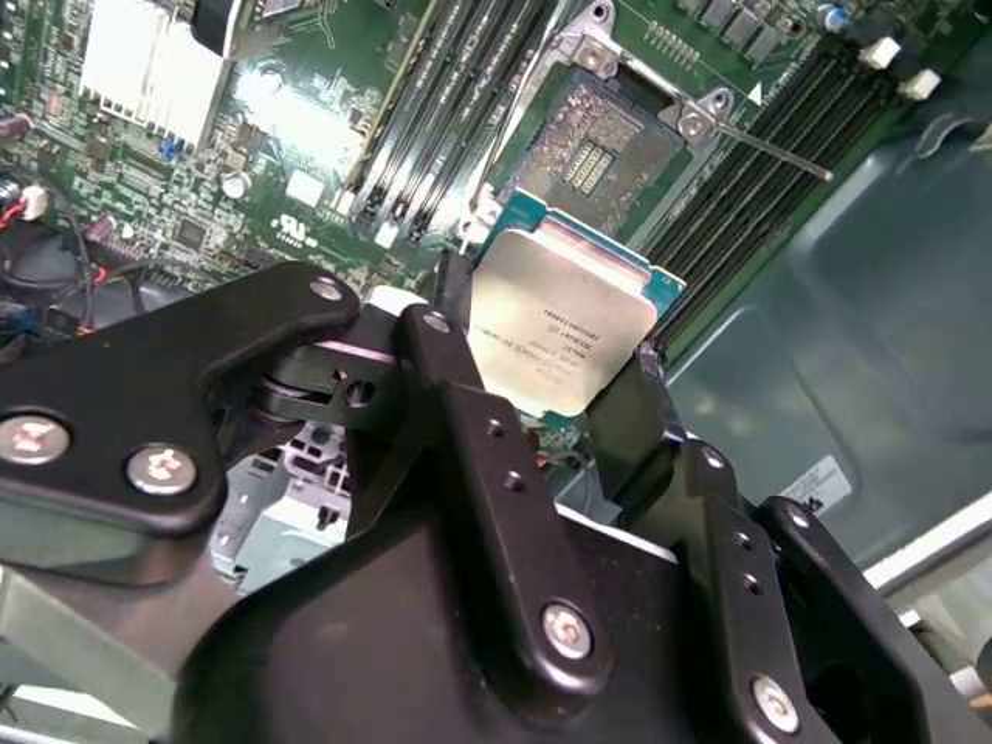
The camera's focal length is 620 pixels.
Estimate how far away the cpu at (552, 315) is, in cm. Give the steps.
Actual size ≈ 4.3 cm
Edges: (473, 270), (627, 359)
Apparent size = √((627 − 473)² + (359 − 270)²) = 178 px
Depth = focal length × actual size ÷ apparent size = 620 × 4.3 ÷ 178 = 15.0 cm
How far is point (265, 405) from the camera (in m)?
0.098
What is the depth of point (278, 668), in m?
0.052
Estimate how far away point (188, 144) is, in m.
0.245
